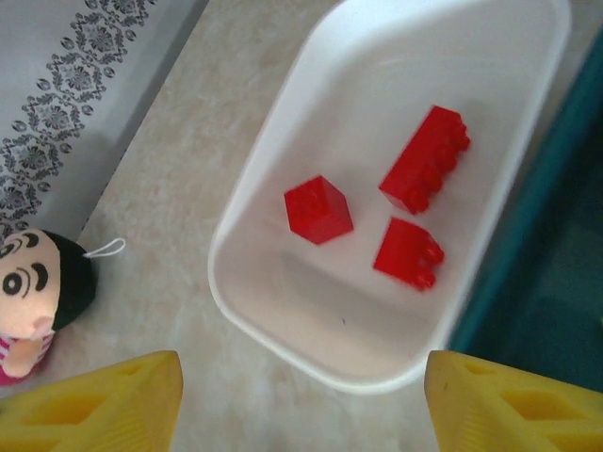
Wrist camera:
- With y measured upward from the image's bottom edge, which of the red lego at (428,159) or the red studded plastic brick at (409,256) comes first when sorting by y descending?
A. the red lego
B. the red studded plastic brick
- A. the red lego
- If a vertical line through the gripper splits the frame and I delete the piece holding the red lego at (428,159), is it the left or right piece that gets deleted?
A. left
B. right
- B. right
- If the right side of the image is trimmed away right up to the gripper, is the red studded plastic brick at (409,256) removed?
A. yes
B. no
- A. yes
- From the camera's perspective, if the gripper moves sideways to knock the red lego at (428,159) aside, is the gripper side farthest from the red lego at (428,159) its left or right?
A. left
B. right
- A. left
